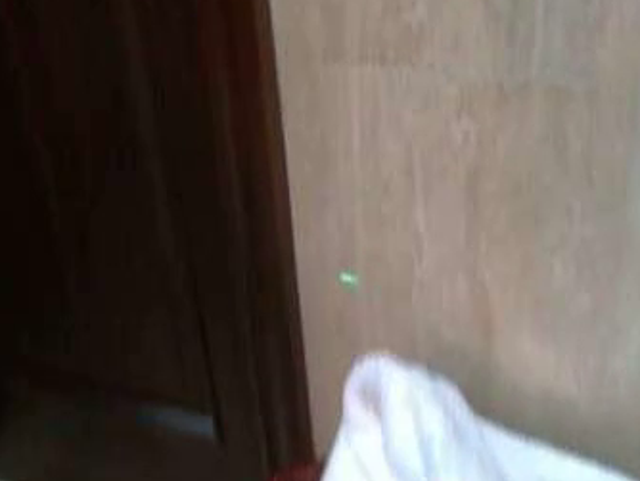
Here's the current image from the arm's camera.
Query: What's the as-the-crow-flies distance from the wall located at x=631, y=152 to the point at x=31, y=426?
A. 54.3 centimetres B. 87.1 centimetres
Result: B.
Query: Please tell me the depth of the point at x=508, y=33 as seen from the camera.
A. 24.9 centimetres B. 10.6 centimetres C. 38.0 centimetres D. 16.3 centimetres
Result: C.
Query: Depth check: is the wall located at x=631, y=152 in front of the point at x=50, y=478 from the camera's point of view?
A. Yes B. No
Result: A.
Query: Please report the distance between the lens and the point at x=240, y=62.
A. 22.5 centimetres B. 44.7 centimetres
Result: B.
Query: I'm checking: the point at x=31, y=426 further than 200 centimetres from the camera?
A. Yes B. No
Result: B.
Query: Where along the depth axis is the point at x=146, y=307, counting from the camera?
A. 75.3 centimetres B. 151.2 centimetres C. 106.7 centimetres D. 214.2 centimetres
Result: A.
